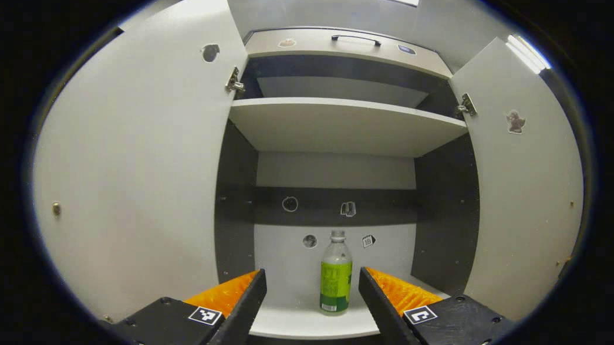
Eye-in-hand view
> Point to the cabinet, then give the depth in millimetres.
349,124, 340 millimeters
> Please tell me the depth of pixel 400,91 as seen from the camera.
approx. 405 millimeters
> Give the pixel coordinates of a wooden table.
I don't see a wooden table.
